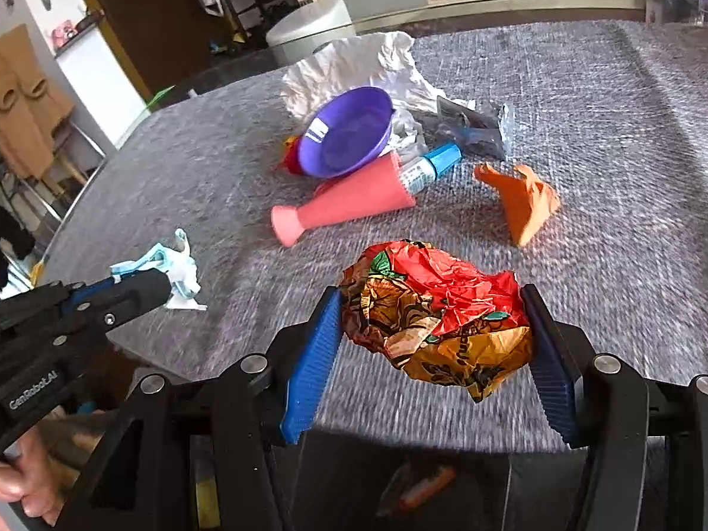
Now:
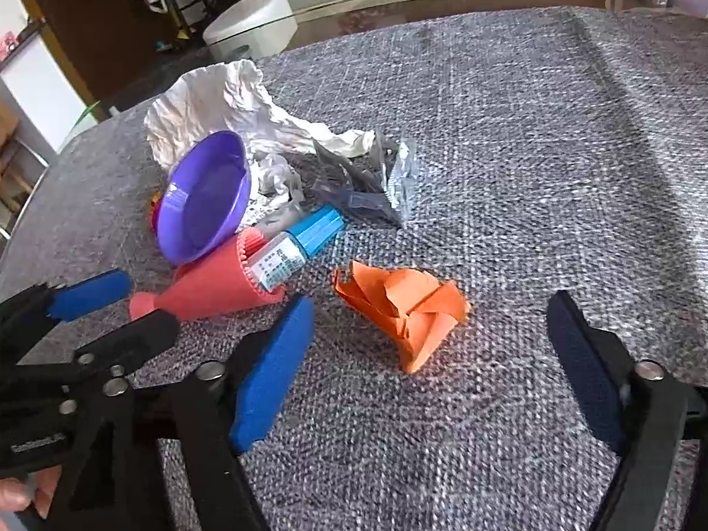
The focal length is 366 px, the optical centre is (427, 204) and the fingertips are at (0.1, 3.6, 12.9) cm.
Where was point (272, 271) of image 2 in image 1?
[412, 181]
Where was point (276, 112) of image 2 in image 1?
[414, 73]
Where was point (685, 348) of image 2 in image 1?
[706, 237]
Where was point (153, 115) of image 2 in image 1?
[295, 73]
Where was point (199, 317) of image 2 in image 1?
[335, 224]
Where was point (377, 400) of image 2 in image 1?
[495, 267]
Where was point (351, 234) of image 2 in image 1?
[466, 165]
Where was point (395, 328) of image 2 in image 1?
[528, 201]
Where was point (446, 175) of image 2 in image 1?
[532, 130]
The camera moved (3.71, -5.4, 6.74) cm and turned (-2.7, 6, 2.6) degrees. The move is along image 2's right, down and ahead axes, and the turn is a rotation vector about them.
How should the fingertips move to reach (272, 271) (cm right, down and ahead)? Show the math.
Same point in image 1: (412, 181)
Lens distortion: small
Corrected for the turn = (412, 181) rotated by (2.7, -6, -2.6) degrees = (372, 165)
Disparity in y = 165 - 271 = -106 px
Pixels from centre = 165 - 204 = -39 px
Depth = (focal length × move down - pixels from centre × move ahead) / disparity = (366 × (-5.4) - (-39) × 6.74) / (-106) = (-1976.4 - (-262.86)) / (-106) = -1713.54 / (-106) = 16.2 cm
Right of the camera ≈ -7.4 cm
Down from the camera ≈ 3.2 cm
From the fingertips = (right, down, depth) - fingertips = (-7.4, 3.2, 16.2) - (0.1, 3.6, 12.9) = (-7.5, -0.4, 3.3) cm
Would the fingertips close on that exact spot? no
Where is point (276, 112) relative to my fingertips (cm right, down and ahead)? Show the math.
Same point in image 1: (414, 73)
Lens distortion: too large to triangulate
Estimated depth ≈ 16.5 cm
Right of the camera ≈ -7.4 cm
Down from the camera ≈ -4.5 cm
From the fingertips = (right, down, depth) - fingertips = (-7.4, -4.5, 16.5) - (0.1, 3.6, 12.9) = (-7.5, -8.1, 3.6) cm
Would the fingertips close on that exact spot? no
